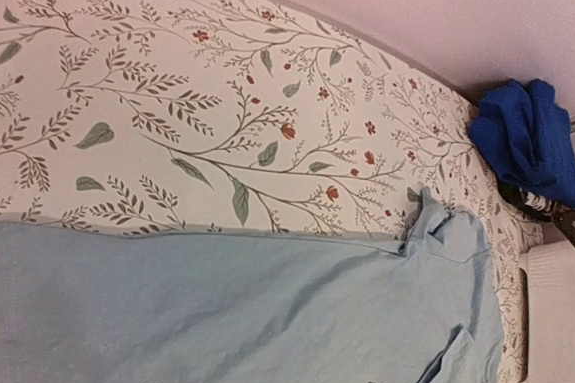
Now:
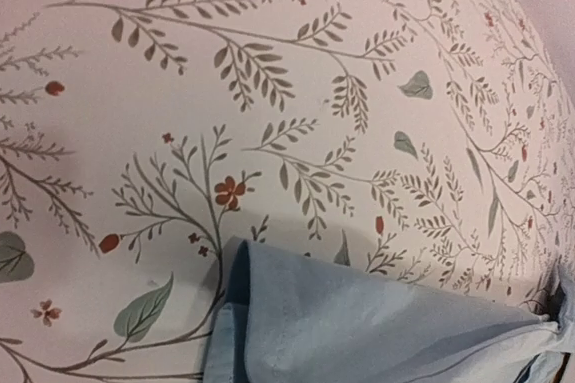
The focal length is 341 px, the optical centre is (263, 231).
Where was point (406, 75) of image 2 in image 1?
[82, 133]
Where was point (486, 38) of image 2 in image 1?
[195, 54]
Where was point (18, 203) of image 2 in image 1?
out of view
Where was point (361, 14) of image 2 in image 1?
[38, 110]
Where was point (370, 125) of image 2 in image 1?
[52, 184]
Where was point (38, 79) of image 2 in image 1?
out of view
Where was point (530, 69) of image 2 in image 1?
[286, 51]
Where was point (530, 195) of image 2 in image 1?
[319, 166]
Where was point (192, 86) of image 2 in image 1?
out of view
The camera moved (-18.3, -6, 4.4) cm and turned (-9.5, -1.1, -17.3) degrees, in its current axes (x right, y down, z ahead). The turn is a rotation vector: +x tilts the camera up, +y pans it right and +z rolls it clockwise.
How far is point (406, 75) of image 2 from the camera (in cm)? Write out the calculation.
In image 1: (82, 133)
Lens distortion: too large to triangulate
Estimated depth ≈ 17.0 cm
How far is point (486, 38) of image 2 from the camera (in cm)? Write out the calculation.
In image 1: (195, 54)
Lens distortion: too large to triangulate
Estimated depth ≈ 20.8 cm
